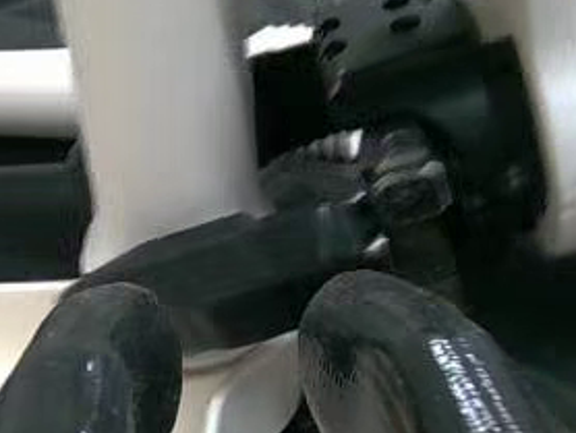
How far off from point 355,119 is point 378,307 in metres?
0.104

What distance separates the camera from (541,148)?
17.4 cm

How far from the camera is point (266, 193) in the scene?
19.5cm

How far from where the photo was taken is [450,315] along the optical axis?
0.080 meters

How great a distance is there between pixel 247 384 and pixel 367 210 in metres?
0.046

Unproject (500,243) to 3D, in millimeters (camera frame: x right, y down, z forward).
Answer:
(46, 6, 191)

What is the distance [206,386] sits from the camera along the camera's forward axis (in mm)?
177

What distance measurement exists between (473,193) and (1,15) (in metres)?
0.350

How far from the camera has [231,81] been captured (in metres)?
0.178

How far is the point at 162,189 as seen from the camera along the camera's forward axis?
0.603 ft

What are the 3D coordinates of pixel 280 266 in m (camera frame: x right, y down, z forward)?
(-0.002, 0.010, 0.163)

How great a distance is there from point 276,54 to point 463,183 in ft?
0.178

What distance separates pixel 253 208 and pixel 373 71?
0.131 ft

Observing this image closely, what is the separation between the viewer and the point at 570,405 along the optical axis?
0.225 metres

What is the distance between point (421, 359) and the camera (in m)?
0.073

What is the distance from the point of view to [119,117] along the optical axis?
17.8 cm

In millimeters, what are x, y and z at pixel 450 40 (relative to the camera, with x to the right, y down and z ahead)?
(32, -36, 179)

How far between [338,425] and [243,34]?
0.109m
